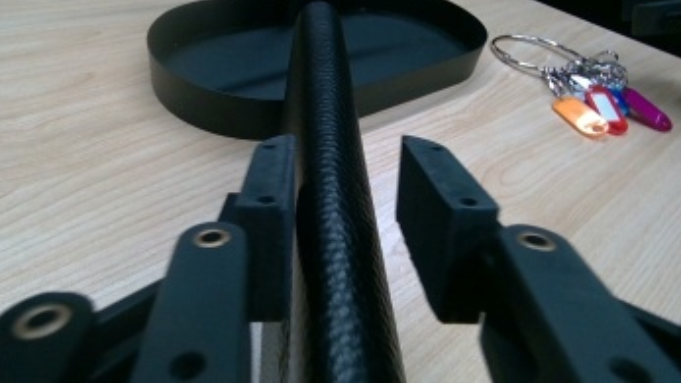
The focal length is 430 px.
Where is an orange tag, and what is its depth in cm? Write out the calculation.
Position in the image: (581, 116)
Opposite edges: (557, 99), (602, 133)
Apparent size = sqrt((602 - 557)^2 + (133 - 99)^2) = 56 px
Real size ≈ 4.2 cm
Depth = focal length * real size / apparent size = 430 * 4.2 / 56 = 32.2 cm
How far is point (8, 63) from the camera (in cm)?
28.8
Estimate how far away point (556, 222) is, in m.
0.24
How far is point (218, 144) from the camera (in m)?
0.25
